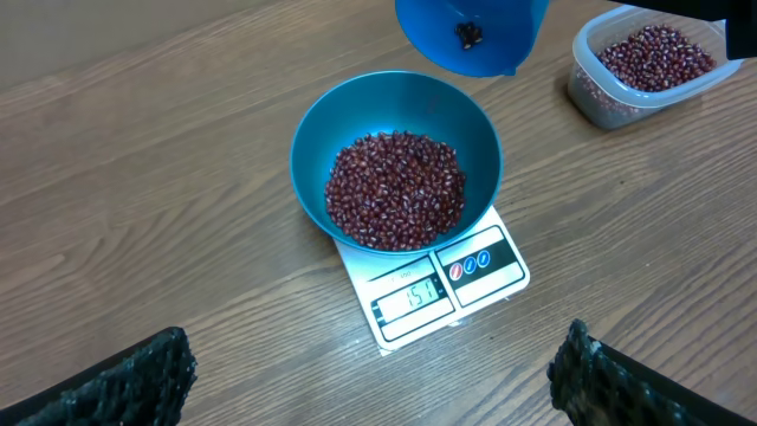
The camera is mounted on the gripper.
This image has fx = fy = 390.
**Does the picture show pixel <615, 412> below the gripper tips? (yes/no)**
Yes

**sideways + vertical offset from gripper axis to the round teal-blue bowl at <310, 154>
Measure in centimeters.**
Left: 6.0 centimeters; down: 2.8 centimeters

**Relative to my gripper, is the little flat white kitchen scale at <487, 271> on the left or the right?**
Right

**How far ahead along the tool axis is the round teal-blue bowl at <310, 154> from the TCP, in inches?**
9.9 inches

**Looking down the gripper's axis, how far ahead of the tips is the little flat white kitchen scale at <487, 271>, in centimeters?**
22.1 centimeters

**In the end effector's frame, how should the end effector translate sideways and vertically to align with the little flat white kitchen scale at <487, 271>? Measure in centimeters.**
Right: 9.9 centimeters; down: 12.9 centimeters

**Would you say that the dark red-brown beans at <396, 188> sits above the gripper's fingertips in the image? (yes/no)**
Yes

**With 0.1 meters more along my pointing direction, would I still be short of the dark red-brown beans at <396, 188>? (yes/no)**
Yes

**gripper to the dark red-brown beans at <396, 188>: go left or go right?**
Right

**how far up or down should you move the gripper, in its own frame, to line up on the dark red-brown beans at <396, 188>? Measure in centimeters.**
Down: 5.7 centimeters

